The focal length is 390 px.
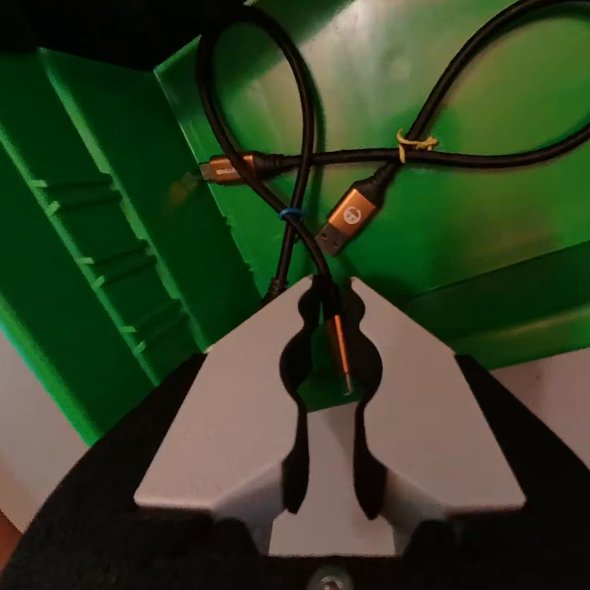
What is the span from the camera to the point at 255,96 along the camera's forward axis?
0.543ft

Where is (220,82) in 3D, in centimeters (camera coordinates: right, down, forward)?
(-2.8, -8.4, 16.8)

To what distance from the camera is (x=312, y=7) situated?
0.489ft

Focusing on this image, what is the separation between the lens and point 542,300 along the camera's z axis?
4.85 inches

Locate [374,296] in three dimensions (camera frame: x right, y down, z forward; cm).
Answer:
(2.5, 0.1, 11.9)

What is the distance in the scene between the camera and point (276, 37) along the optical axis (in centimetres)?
15.0

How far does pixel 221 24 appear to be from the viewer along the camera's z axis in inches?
6.16

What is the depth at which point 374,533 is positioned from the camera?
228mm

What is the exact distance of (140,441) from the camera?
0.249 feet

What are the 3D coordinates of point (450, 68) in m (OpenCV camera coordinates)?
(0.053, -0.075, 0.132)

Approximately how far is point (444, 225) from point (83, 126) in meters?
0.133

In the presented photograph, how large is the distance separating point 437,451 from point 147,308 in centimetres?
10.5

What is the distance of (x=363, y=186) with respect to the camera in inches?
6.16

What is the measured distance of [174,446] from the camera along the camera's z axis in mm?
74
